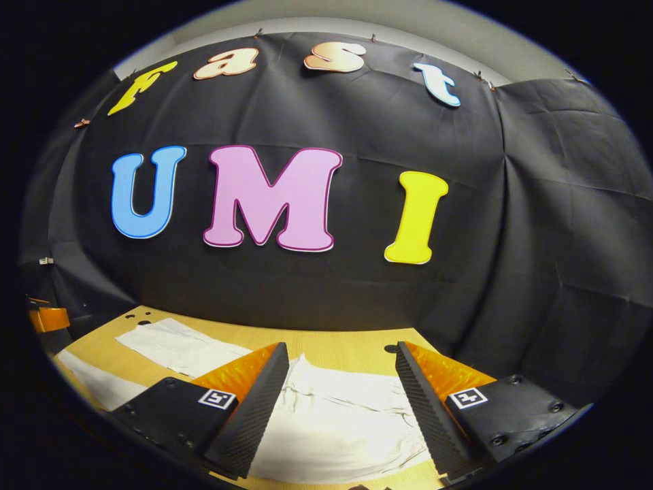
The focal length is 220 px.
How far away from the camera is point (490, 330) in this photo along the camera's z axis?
1.871 ft

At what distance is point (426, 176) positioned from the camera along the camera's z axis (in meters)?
0.567

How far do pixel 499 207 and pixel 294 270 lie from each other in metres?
0.806

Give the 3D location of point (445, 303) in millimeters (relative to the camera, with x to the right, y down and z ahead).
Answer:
(432, 240, 680)

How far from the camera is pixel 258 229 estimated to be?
522mm

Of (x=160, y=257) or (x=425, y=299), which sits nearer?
(x=160, y=257)

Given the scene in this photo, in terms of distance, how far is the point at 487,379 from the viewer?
0.065 metres

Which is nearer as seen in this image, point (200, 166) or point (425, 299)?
point (200, 166)

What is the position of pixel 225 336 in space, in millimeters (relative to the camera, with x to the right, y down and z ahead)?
(-319, 317, 569)

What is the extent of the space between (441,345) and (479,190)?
69.2cm

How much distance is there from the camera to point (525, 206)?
0.552 meters

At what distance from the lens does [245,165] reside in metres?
0.489

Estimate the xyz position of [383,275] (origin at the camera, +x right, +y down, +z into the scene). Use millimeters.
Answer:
(166, 103, 615)

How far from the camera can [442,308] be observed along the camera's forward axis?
0.684 meters

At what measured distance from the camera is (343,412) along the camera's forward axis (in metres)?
0.305

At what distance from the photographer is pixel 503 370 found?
46.1cm

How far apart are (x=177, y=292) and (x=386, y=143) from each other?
0.811 metres

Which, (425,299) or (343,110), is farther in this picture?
(425,299)

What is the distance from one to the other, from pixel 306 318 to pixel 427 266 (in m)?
0.423

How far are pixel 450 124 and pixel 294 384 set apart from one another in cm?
101.2

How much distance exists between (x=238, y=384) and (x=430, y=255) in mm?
663
